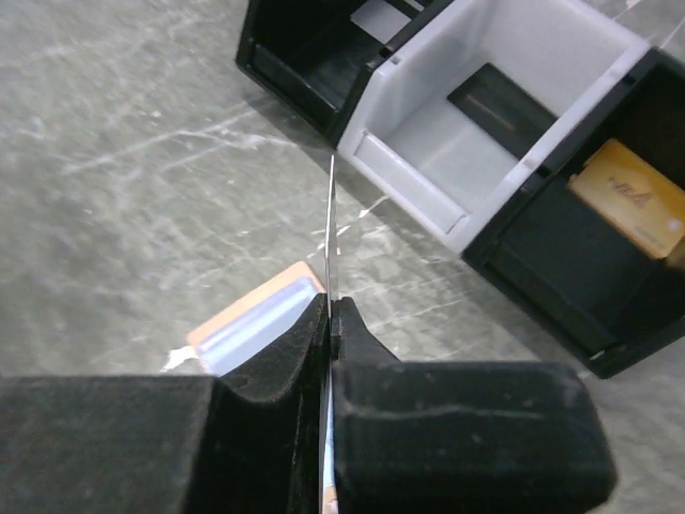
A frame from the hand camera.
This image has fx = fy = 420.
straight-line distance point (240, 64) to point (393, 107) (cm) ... 13.5
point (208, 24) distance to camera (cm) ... 39.7
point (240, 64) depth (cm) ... 34.5
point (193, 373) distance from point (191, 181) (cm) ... 15.5
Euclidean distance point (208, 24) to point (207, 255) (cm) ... 23.1
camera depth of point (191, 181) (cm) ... 35.0
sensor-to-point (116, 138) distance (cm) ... 36.5
